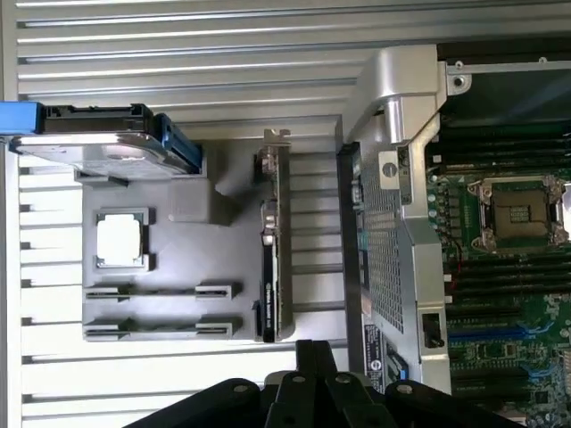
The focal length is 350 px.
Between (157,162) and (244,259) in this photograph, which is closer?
(157,162)

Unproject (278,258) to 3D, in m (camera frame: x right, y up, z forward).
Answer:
(-0.005, -0.033, 0.291)

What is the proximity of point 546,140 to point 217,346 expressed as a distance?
402mm

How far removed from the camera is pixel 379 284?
11.15 inches

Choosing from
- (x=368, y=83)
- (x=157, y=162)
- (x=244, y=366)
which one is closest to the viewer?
(x=368, y=83)

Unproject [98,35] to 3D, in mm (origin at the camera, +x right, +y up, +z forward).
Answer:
(-206, 203, 384)

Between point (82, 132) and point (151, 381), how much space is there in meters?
0.27

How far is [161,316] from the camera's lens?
0.36m

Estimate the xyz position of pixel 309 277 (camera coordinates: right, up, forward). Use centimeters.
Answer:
(2.6, -6.3, 37.2)

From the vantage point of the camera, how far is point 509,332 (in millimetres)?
347

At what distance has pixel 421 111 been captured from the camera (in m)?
0.21

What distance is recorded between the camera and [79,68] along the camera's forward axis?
0.38m

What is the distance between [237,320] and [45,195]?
24.7 cm

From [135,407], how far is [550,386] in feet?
1.39

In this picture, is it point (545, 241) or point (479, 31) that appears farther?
point (479, 31)

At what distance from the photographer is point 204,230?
0.36 meters

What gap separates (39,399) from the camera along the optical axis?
36.7 cm

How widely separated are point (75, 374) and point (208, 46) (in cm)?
38.0

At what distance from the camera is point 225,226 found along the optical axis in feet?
1.19

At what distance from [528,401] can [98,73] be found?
565 millimetres

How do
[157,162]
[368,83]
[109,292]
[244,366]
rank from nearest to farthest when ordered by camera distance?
[368,83] < [157,162] < [109,292] < [244,366]

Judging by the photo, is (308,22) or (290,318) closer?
(290,318)

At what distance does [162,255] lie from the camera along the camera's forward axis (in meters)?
0.36
